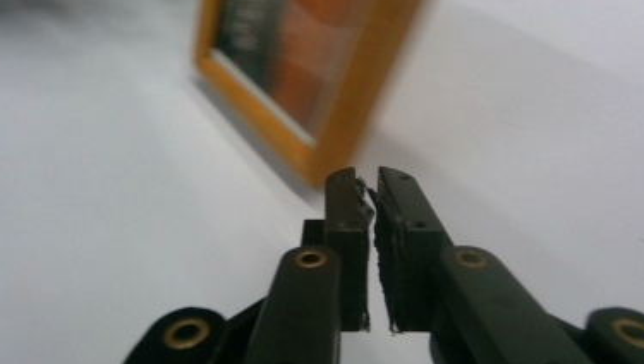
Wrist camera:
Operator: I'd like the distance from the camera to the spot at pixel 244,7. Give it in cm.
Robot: 18.6 centimeters.
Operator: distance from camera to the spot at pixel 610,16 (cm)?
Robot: Looks like 26.4 centimeters.
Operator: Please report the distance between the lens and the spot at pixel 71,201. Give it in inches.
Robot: It's roughly 7.0 inches from the lens.
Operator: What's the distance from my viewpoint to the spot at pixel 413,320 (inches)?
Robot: The camera is 3.0 inches from the spot at pixel 413,320.
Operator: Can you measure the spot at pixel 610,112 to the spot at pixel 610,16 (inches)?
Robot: Roughly 4.5 inches.
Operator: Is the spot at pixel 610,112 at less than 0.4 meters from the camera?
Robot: yes
